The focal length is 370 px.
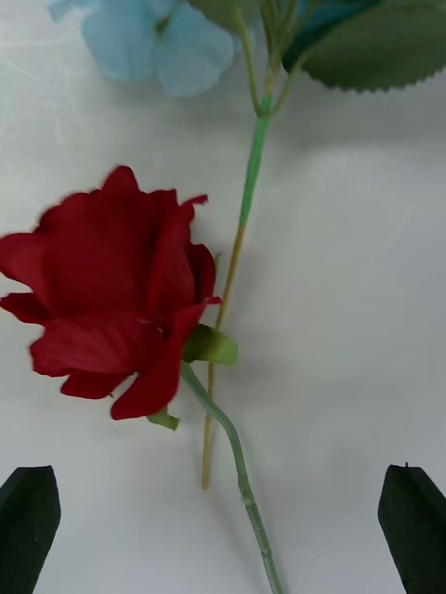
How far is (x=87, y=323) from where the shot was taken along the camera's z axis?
10.9 cm

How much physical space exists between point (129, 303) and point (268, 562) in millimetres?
171

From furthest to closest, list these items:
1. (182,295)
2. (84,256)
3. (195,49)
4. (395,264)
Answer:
(395,264)
(195,49)
(182,295)
(84,256)

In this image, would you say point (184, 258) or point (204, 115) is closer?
point (184, 258)

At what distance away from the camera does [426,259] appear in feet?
0.588

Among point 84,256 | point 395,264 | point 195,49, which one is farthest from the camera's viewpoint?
point 395,264

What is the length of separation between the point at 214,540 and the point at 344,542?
0.233 ft

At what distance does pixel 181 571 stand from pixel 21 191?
21.2cm

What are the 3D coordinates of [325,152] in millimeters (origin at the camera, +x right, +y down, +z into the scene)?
(49, -68, 171)

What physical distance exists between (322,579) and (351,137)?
23.4cm

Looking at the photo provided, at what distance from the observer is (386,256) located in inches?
7.01

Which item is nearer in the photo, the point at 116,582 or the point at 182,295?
the point at 182,295

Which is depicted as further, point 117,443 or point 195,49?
point 117,443

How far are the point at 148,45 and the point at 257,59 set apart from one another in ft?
0.161

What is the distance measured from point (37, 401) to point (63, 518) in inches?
2.55

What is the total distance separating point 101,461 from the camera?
7.28 inches

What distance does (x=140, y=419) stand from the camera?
0.601 feet

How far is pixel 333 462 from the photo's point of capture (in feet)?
0.625

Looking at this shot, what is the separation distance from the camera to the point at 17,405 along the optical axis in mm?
179

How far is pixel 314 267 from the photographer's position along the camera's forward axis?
0.582 ft

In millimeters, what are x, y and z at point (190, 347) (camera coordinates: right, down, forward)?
(-11, 18, 130)

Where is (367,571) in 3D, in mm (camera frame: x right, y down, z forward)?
(81, 152, 199)

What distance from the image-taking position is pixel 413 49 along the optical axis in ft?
0.515
